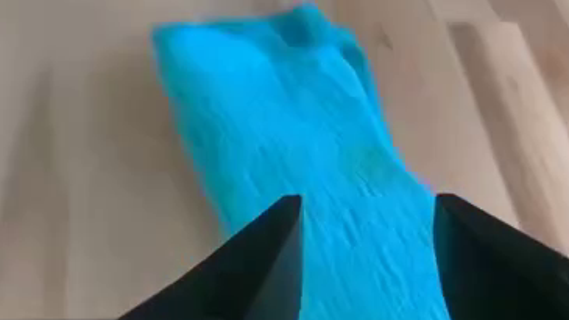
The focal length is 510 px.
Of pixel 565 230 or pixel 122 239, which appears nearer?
pixel 122 239

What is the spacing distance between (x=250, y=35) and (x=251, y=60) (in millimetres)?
16

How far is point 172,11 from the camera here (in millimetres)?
242

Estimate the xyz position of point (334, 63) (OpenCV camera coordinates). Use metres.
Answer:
(0.023, -0.044, 0.227)

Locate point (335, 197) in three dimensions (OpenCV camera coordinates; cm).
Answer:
(2.1, 1.5, 20.5)

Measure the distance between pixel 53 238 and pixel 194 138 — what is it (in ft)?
0.205

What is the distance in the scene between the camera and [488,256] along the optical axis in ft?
0.253

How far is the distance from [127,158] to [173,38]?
0.189 feet

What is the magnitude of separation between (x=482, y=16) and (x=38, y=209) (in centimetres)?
23.4

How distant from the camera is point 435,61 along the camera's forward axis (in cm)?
25.0

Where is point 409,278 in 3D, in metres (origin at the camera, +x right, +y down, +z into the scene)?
(0.049, 0.046, 0.196)

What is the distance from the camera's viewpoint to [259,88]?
0.220 meters

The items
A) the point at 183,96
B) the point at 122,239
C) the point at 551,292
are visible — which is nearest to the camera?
the point at 551,292

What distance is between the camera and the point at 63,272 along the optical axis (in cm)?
18.7

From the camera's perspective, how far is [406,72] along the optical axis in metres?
0.244

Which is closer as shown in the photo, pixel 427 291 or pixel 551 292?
pixel 551 292

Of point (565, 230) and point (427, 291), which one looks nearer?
point (427, 291)

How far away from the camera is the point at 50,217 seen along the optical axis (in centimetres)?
19.4

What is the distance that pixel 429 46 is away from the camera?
0.833 feet

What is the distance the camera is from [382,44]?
0.819 ft

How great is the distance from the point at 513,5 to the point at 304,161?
164 mm

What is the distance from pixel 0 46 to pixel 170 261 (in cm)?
12.1

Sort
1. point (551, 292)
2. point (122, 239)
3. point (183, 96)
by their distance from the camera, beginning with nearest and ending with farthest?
point (551, 292)
point (122, 239)
point (183, 96)
